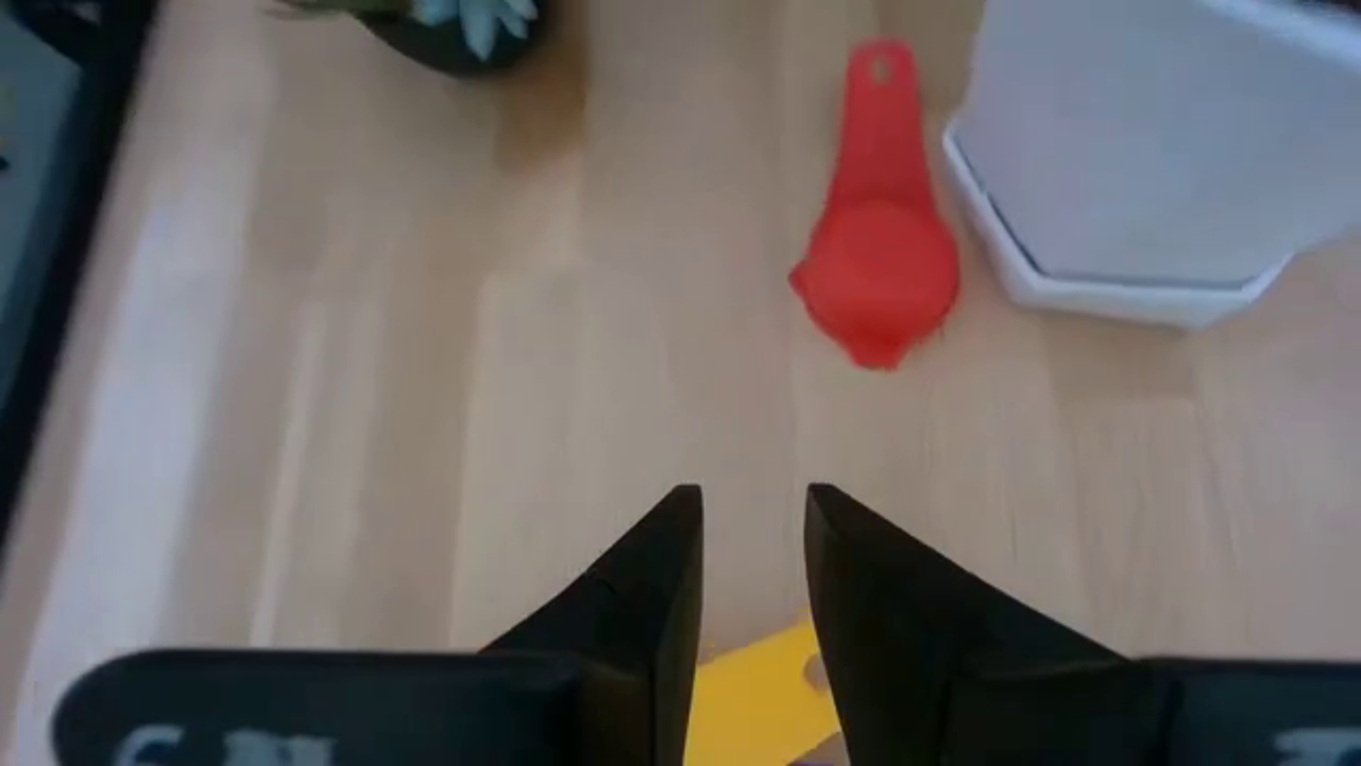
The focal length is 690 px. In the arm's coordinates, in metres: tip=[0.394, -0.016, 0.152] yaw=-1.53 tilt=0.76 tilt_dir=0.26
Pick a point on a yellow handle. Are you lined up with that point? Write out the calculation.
Yellow handle: at (760, 686)
Where the gripper would land if lowered vertically: (802, 603)
Gap right in the picture ≈ -0.011 m
Gap up in the picture ≈ -0.027 m
Picture right, in the arm's axes = (cos(yaw), sin(yaw)) = (cos(-1.53), sin(-1.53)) = (0.041, -0.999)
Picture up, in the arm's axes = (-sin(yaw), cos(yaw)) = (0.999, 0.041)
Move = gap right × picture right + gap up × picture up = -0.011 × (0.041, -0.999) + (-0.027) × (0.999, 0.041) = (-0.027, 0.010) m
Goal = tip + move = (0.394, -0.016) + (-0.027, 0.010) = (0.367, -0.006) m
Distance to move = √((-0.027)² + 0.010²) = 0.029 m
Lined up (within 0.02 m)? 0.029 ≥ 0.02, so no
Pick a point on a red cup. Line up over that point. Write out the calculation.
Red cup: at (872, 271)
Where the gripper would land if lowered vertically: (802, 603)
Gap right in the picture ≈ 0.034 m
Gap up in the picture ≈ 0.113 m
Picture right, in the arm's axes = (cos(yaw), sin(yaw)) = (cos(-1.53), sin(-1.53)) = (0.041, -0.999)
Picture up, in the arm's axes = (-sin(yaw), cos(yaw)) = (0.999, 0.041)
Move = gap right × picture right + gap up × picture up = 0.034 × (0.041, -0.999) + 0.113 × (0.999, 0.041) = (0.114, -0.029) m
Goal = tip + move = (0.394, -0.016) + (0.114, -0.029) = (0.508, -0.045) m
Distance to move = √(0.114² + (-0.029)²) = 0.118 m
Lined up before moving (within 0.02 m)? 0.118 ≥ 0.02, so no
